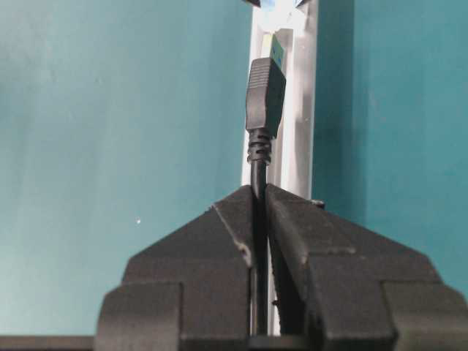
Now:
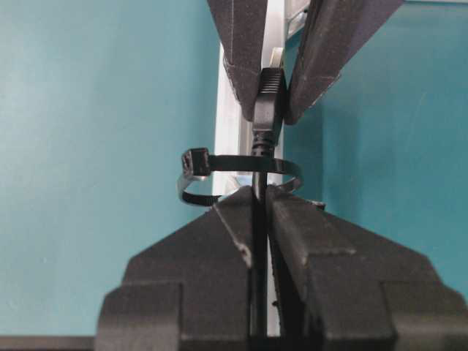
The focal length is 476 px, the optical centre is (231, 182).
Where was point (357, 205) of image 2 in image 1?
[385, 32]
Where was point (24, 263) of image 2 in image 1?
[80, 85]
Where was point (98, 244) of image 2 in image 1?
[146, 68]
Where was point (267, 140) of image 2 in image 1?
moved
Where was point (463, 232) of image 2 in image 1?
out of view
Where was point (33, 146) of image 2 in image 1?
out of view
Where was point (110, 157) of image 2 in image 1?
out of view
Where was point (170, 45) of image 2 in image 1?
out of view
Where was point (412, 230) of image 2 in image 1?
[435, 52]
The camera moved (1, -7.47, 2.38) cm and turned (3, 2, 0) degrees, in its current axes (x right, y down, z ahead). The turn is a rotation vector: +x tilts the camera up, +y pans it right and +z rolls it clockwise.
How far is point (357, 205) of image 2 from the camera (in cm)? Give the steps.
In image 1: (385, 32)
Lens distortion: small
Without the rotation = (385, 32) rotated by (-3, -2, 0) degrees = (365, 60)
Parallax in y = 60 − 205 = -145 px
Pixels from centre = 60 − 182 = -122 px
Depth = (focal length × move down − pixels from centre × move ahead) / parallax = (476 × (-7.47) − (-122) × 2.38) / (-145) = (-3555.72 − (-290.36)) / (-145) = -3265.36 / (-145) = 22.5 cm
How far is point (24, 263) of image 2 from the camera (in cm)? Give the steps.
In image 1: (80, 85)
Lens distortion: small
Without the rotation = (80, 85) rotated by (-3, -2, 0) degrees = (63, 110)
Parallax in y = 110 − 263 = -153 px
Pixels from centre = 110 − 182 = -72 px
Depth = (focal length × move down − pixels from centre × move ahead) / parallax = (476 × (-7.47) − (-72) × 2.38) / (-153) = (-3555.72 − (-171.36)) / (-153) = -3384.36 / (-153) = 22.1 cm
